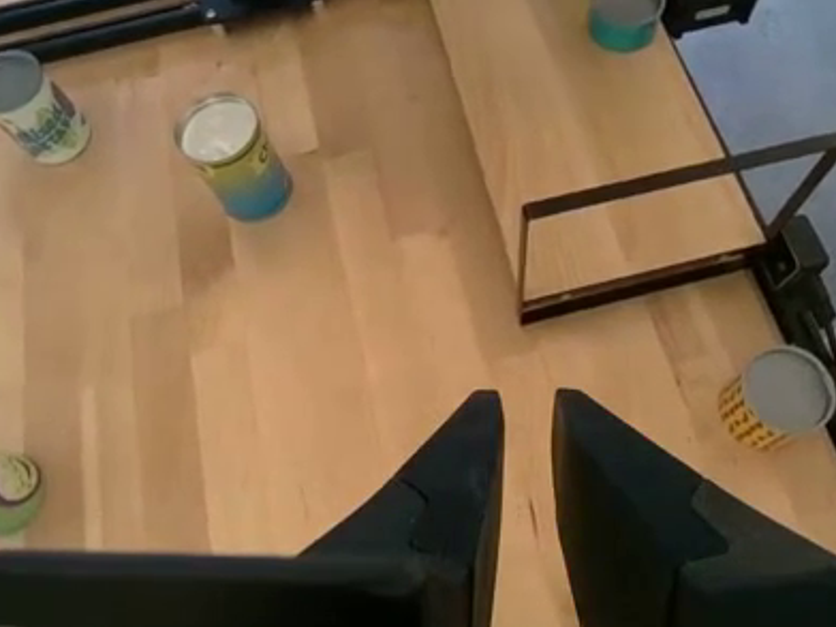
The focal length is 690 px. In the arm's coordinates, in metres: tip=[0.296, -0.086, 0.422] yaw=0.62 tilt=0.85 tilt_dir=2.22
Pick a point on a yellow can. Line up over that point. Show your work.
Yellow can: at (777, 405)
Where the gripper would land: (493, 616)
Gap right in the picture ~ 0.199 m
Gap up in the picture ~ 0.128 m
Picture right, in the arm's axes = (cos(yaw), sin(yaw)) = (cos(0.62), sin(0.62)) = (0.814, 0.581)
Picture up, in the arm's axes = (-sin(yaw), cos(yaw)) = (-0.581, 0.814)
Move = gap right * picture right + gap up * picture up = 0.199 * (0.814, 0.581) + 0.128 * (-0.581, 0.814) = (0.088, 0.220) m
New position = tip + move = (0.296, -0.086) + (0.088, 0.220) = (0.384, 0.134) m
Length of the move = sqrt(0.088**2 + 0.220**2) = 0.237 m
Lined up already (within 0.02 m)? 0.237 >= 0.02, so no
